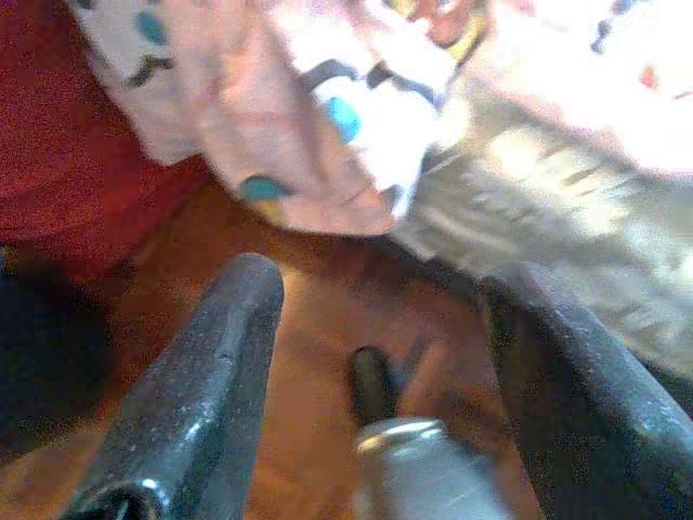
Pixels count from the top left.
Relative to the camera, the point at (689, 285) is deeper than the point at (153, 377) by 22.9 cm.
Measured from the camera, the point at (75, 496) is 5.2 cm away.
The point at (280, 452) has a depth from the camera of 64.0 cm.
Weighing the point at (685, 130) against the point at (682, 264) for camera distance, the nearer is the point at (685, 130).
